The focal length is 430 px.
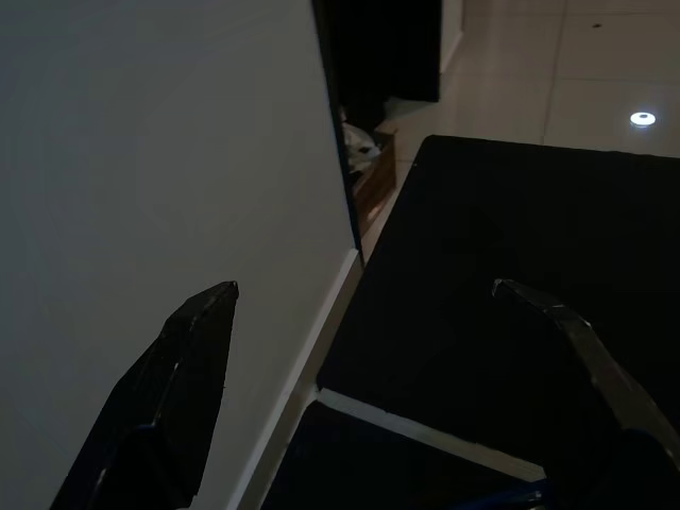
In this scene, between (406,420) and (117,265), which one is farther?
(406,420)

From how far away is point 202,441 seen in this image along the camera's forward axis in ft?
0.27

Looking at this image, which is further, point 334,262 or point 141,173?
point 334,262

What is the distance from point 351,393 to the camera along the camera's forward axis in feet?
2.79

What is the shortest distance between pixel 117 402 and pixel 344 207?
0.82 m

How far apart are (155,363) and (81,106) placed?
33.0cm

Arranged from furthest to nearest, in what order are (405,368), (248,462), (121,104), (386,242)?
(386,242)
(405,368)
(248,462)
(121,104)

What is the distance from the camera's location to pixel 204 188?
47.8 cm

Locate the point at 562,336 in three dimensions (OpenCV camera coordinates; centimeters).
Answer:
(4.1, 1.6, 8.0)

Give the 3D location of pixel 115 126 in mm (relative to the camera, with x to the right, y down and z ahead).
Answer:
(-188, -104, 362)

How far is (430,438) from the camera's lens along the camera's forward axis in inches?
30.76

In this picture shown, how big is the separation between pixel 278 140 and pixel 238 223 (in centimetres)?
13.5

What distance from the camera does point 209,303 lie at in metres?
0.09

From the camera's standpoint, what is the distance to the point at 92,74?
0.33 m

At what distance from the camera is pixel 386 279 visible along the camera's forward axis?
1.01 meters

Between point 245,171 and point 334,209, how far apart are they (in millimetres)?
309

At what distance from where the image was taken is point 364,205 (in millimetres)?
1060

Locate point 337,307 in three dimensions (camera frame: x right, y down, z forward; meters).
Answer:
(-0.010, 0.117, 0.919)

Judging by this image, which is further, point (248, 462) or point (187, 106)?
point (248, 462)

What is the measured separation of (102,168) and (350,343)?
2.149 feet

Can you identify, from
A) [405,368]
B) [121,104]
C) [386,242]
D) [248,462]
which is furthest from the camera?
[386,242]

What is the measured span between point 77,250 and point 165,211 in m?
0.10

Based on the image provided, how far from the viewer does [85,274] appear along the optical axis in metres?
0.37
